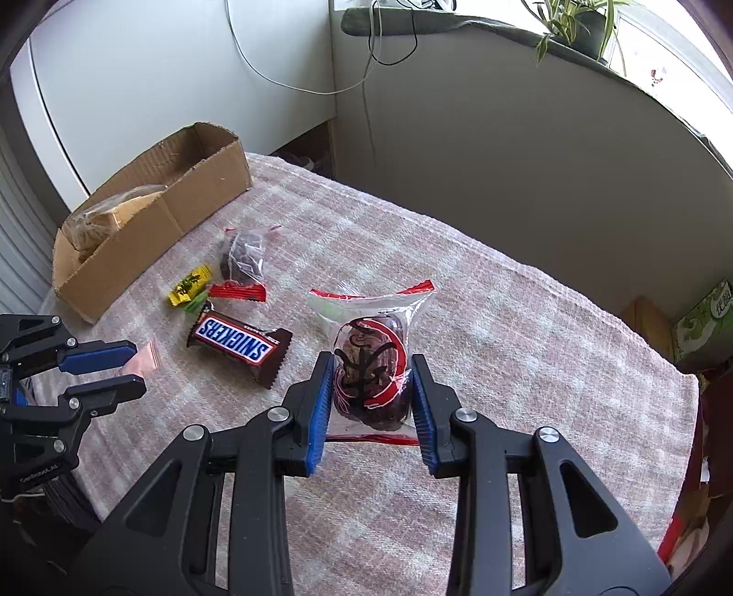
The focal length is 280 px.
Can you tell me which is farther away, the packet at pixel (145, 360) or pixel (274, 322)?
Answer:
Pixel (274, 322)
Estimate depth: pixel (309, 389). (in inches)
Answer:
Approximately 3.6 in
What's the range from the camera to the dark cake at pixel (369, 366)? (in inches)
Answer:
Approximately 3.7 in
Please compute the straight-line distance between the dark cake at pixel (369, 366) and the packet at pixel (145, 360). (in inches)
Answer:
Approximately 5.3 in
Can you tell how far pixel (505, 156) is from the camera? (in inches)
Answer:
Approximately 19.1 in
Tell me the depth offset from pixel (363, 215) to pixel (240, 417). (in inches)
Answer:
Approximately -3.8 in
